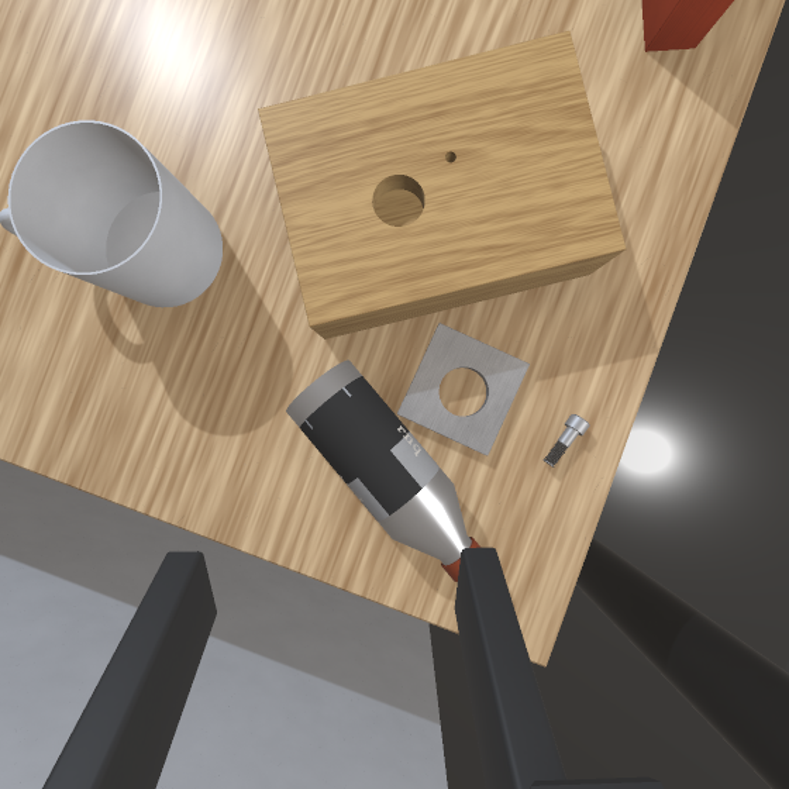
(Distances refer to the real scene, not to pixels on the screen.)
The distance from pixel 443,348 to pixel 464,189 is 11 centimetres.
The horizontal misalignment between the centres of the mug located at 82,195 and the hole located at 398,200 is 19 centimetres.
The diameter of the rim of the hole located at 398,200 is 3 centimetres.
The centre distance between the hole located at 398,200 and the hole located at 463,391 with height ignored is 13 centimetres.
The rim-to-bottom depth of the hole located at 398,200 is 2 centimetres.
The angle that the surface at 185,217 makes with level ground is 90°.
